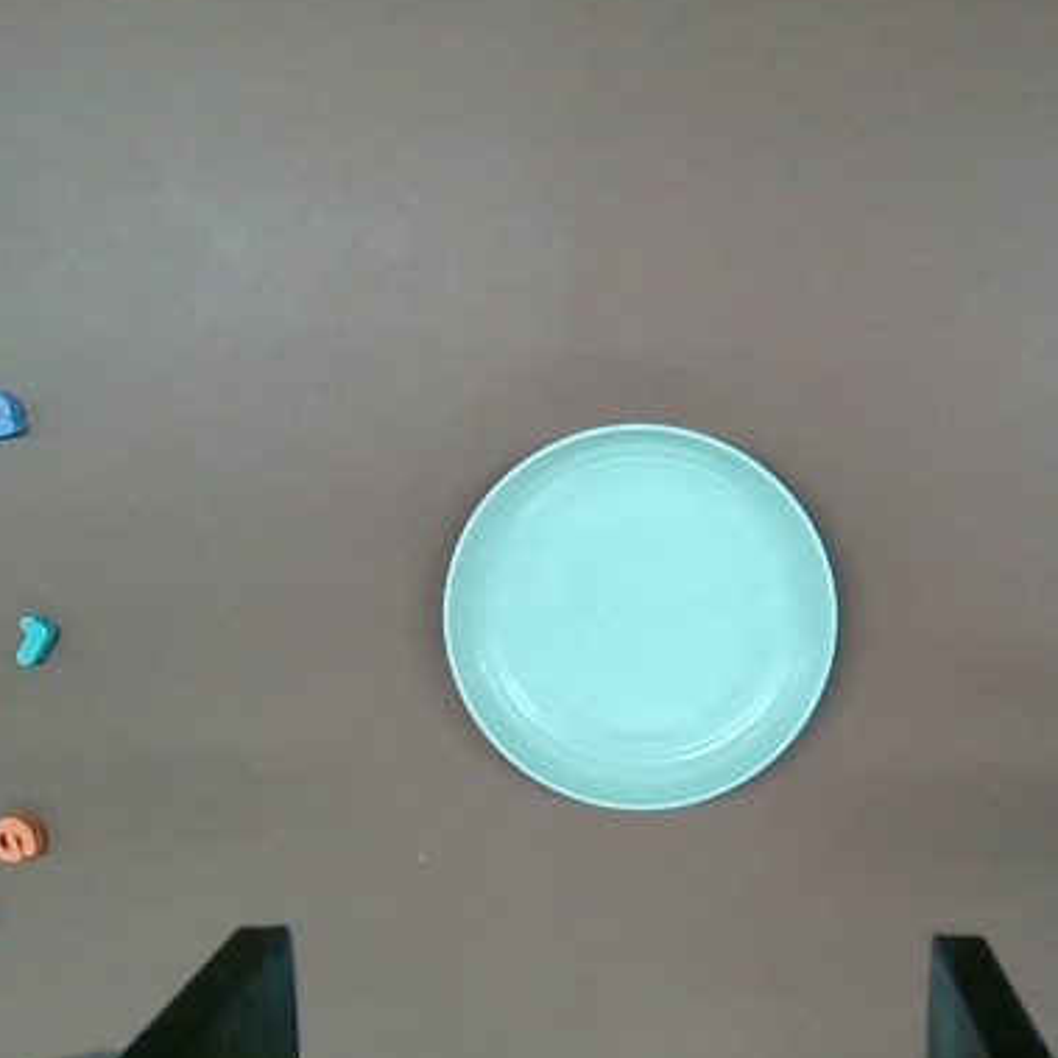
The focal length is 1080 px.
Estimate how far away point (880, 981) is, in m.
0.600
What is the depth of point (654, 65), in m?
0.532
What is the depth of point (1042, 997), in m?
0.599
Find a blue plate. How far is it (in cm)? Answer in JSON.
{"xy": [640, 587], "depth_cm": 56.5}
